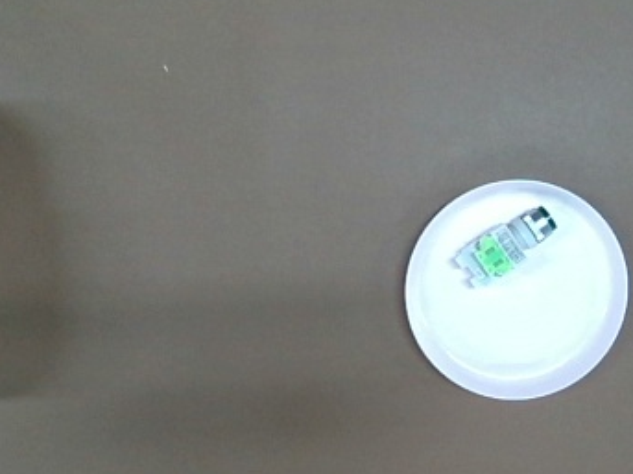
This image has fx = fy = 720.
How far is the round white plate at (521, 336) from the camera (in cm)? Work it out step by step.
Actual size ~ 18.3 cm
Edges: (406, 290), (626, 290)
Size in pixels = 626 - 406 = 220 px
Depth = focal length * actual size / size in pixels = 720 * 18.3 / 220 = 59.9 cm
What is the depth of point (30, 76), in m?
0.595
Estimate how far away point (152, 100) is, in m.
0.595
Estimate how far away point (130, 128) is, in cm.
59.9
